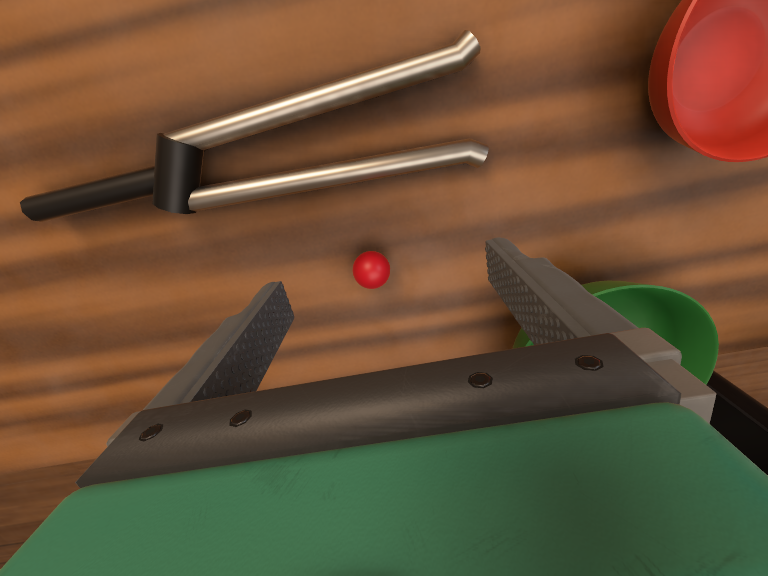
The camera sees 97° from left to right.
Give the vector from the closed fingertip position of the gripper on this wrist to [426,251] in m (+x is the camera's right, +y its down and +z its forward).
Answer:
(0.034, -0.026, 0.087)

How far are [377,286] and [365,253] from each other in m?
0.027

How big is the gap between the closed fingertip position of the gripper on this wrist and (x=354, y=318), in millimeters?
119

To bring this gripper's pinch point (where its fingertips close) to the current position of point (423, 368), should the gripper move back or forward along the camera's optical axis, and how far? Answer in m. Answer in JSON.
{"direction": "back", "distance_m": 0.112}

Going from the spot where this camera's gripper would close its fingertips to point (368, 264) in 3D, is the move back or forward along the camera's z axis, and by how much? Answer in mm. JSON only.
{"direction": "forward", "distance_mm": 63}

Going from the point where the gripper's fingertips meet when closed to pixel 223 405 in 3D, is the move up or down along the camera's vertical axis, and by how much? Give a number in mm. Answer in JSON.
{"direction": "down", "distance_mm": 31}

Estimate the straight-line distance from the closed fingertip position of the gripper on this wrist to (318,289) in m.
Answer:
0.115

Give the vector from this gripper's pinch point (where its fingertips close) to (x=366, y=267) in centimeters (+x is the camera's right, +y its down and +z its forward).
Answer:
(-1.3, -1.1, 6.3)

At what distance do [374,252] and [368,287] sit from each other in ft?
0.089

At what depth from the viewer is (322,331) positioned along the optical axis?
0.302 m

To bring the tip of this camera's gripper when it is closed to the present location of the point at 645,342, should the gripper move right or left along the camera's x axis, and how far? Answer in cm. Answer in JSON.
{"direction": "right", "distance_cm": 6.1}

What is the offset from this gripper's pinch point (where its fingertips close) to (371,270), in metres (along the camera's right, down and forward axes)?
(-0.010, -0.009, 0.062)

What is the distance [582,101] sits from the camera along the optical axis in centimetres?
23.0

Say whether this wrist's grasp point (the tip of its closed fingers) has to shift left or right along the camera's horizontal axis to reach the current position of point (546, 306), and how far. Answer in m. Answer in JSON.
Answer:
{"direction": "right", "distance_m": 0.051}

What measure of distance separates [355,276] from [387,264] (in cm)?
2.6

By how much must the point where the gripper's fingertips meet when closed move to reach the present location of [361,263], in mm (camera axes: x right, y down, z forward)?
(-17, -14, 65)

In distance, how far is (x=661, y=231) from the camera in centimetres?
26.7

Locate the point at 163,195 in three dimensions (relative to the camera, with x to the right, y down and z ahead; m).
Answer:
(-0.149, -0.062, 0.228)

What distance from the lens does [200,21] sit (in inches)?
8.35

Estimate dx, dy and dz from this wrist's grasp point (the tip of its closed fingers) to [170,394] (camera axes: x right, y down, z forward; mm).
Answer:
(-67, 37, -81)
